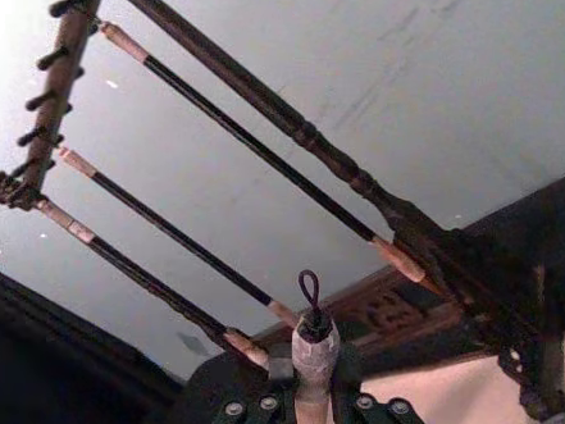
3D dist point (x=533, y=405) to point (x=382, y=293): 0.105 m
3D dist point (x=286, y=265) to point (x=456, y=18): 0.384 m
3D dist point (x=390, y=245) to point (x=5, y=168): 0.662 m
